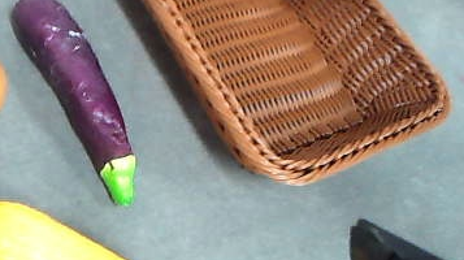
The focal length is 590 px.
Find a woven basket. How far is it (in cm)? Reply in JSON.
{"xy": [309, 82], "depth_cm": 50.2}
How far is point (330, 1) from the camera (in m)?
0.52
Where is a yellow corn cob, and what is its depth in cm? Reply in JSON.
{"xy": [18, 245], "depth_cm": 32.3}
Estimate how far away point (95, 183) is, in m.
0.40
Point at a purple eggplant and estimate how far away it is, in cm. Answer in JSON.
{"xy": [47, 31], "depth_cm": 41.2}
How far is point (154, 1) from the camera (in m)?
0.43
